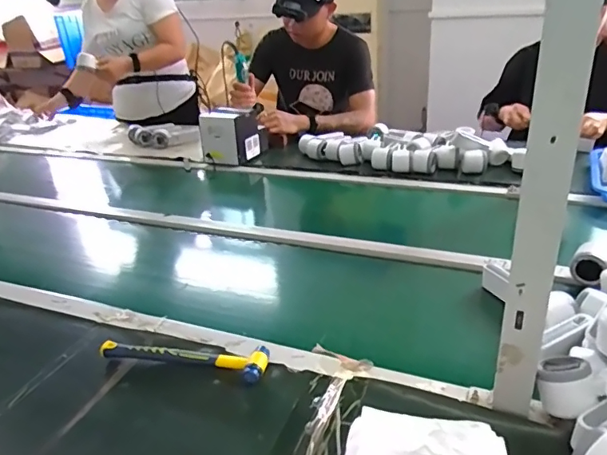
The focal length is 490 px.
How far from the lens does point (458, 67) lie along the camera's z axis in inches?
96.00

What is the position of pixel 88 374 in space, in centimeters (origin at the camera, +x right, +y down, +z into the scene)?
(-30.5, 20.9, 69.7)

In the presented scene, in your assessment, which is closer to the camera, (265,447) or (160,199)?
(265,447)

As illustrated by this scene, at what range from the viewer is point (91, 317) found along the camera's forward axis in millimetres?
824

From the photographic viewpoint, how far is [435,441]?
1.583ft

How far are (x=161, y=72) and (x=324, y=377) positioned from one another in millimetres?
1468

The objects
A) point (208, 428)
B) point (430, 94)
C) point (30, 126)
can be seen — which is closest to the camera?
point (208, 428)

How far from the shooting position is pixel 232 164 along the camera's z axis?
143.7cm

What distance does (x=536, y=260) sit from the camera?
483 millimetres

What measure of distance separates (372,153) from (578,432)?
926 mm

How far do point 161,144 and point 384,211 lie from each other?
1.102 metres

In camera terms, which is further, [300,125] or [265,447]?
[300,125]

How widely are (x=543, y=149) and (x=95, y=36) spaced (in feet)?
5.982

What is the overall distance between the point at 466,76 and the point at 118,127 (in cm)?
166.2

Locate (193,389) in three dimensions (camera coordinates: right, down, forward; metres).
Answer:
(-0.145, 0.214, 0.650)

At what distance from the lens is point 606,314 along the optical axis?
0.573m

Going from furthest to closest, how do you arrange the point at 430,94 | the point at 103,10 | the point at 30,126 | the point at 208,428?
1. the point at 430,94
2. the point at 30,126
3. the point at 103,10
4. the point at 208,428

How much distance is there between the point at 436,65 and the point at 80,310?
7.075 feet

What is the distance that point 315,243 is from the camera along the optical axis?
1.007 meters

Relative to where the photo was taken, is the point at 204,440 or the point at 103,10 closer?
the point at 204,440

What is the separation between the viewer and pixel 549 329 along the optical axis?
66.9 cm

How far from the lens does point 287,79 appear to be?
5.896 ft

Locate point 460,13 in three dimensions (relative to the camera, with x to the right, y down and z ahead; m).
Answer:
(0.727, -0.993, 2.279)
